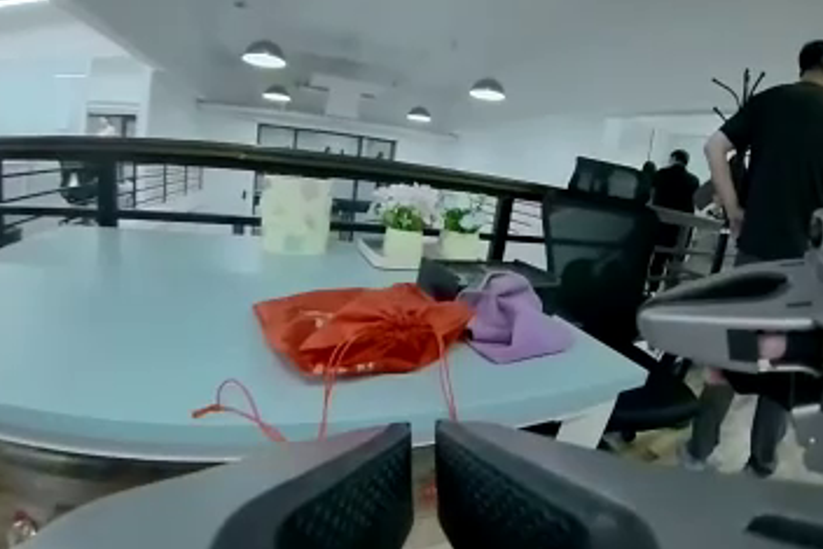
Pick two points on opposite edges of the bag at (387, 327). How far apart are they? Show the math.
Physical size ≈ 23.6 cm
Edges: (267, 345), (470, 315)
Apparent size = sqrt((470 - 267)^2 + (345 - 315)^2) = 205 px
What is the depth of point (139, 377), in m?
0.294
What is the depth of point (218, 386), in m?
0.314
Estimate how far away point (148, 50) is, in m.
3.406
